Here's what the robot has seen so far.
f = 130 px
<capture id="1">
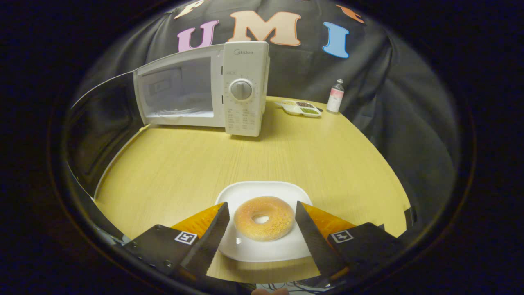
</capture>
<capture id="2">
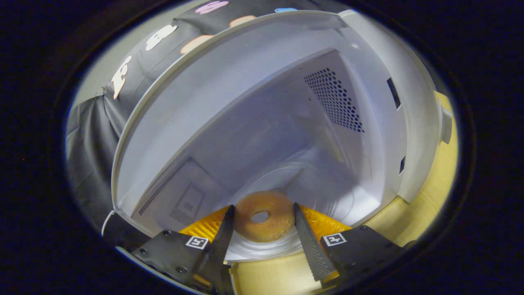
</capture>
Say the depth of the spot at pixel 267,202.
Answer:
around 12.1 cm
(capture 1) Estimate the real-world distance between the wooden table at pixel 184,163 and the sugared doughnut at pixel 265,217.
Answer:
around 20.2 cm
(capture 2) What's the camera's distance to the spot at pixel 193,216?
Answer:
around 21.6 cm
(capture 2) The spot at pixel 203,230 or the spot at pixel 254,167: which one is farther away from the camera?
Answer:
the spot at pixel 254,167
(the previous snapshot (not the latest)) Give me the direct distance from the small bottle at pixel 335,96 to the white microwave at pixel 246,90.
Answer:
around 49.1 cm
